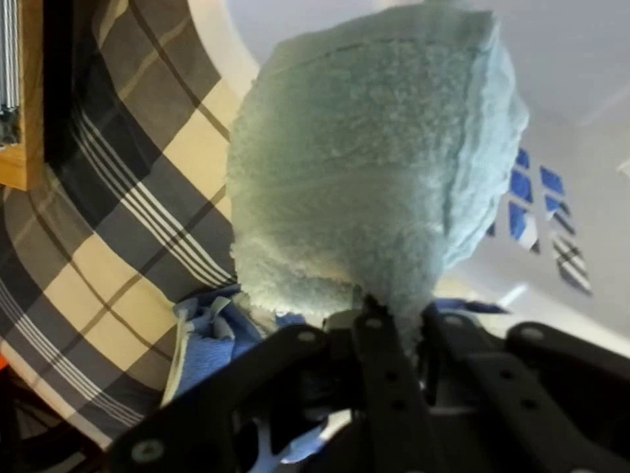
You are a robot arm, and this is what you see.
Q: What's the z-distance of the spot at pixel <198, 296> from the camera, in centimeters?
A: 64.0 cm.
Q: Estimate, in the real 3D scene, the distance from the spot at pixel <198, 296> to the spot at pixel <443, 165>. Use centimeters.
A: 55.1 cm.
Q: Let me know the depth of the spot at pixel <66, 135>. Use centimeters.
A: 61.8 cm.
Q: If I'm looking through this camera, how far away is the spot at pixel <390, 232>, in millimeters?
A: 134 mm.
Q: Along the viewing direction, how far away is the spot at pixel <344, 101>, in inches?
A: 5.5 in.
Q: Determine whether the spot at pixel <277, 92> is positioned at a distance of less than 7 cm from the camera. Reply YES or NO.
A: NO.
